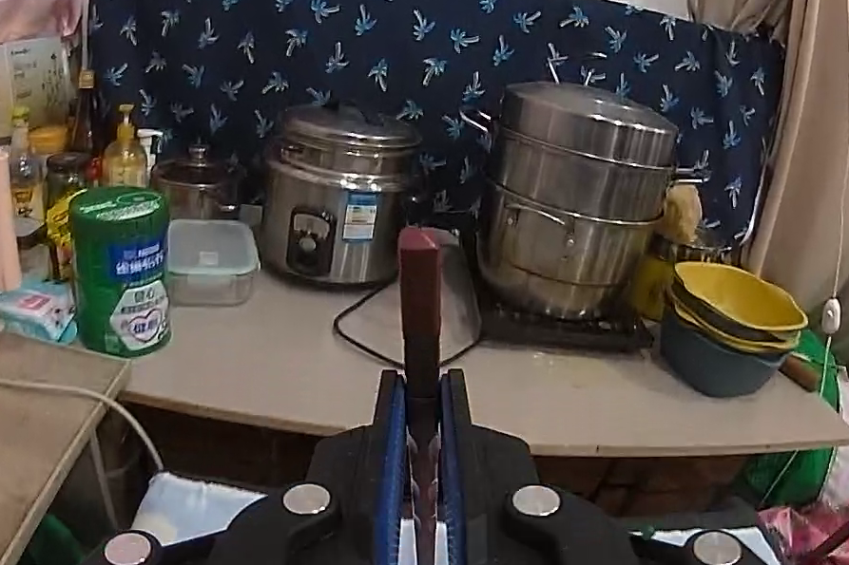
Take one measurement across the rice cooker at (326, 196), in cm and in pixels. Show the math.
Actual size ≈ 21.4 cm
Endpoints: (266, 186), (403, 210)
Size in pixels = sqrt((403 - 266)^2 + (210 - 186)^2) = 139 px
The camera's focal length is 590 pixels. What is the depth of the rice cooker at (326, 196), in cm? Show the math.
Depth = focal length * actual size / size in pixels = 590 * 21.4 / 139 = 90.8 cm
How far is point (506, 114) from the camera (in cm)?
83.9
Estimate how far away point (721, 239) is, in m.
1.056
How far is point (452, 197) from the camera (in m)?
1.169
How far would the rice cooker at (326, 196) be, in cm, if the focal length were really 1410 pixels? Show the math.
Depth = focal length * actual size / size in pixels = 1410 * 21.4 / 139 = 217.1 cm
